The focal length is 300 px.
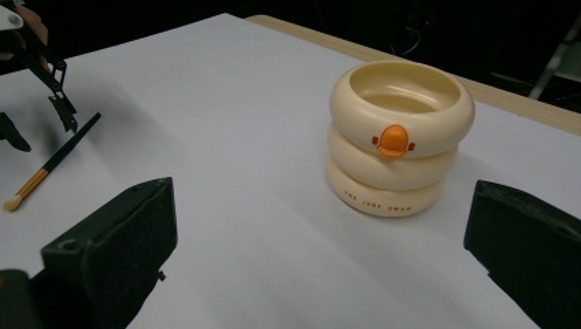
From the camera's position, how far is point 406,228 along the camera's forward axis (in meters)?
0.24

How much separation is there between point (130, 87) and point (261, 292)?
36.8 cm

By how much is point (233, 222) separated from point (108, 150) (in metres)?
0.18

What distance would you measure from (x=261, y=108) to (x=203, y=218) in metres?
0.17

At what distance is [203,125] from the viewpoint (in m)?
0.36

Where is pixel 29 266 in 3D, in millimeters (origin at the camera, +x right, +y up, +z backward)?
(-201, -79, -228)

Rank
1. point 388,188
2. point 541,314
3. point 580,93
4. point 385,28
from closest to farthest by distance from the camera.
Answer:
1. point 541,314
2. point 388,188
3. point 385,28
4. point 580,93

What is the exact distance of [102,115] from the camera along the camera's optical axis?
0.38 metres

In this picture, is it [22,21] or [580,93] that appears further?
[580,93]

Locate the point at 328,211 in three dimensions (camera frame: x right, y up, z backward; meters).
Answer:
(0.033, -0.041, -0.257)

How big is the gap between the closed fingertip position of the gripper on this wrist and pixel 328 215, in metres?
0.15

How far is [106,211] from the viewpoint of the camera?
2.67 inches

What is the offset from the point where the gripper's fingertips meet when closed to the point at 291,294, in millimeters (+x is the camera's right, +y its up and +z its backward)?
(-8, -83, -93)

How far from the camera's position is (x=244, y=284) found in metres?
0.21

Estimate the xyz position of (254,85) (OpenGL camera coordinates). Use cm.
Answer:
(-5.1, 11.2, -42.5)

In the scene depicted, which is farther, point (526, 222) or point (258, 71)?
point (258, 71)

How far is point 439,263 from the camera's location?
0.22 m

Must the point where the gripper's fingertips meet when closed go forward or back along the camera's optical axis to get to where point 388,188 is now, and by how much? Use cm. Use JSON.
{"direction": "forward", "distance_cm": 10.8}

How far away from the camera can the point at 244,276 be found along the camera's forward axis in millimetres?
216

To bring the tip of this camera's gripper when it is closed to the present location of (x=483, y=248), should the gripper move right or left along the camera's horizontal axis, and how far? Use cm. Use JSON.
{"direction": "right", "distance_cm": 4.4}

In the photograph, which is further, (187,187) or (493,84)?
(493,84)

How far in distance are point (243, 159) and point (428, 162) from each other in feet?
0.58

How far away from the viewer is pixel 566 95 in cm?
148.9

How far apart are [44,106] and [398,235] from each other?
46.8 cm

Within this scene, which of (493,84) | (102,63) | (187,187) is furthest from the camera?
(493,84)

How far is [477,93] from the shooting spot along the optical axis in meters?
0.43

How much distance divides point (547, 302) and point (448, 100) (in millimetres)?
193
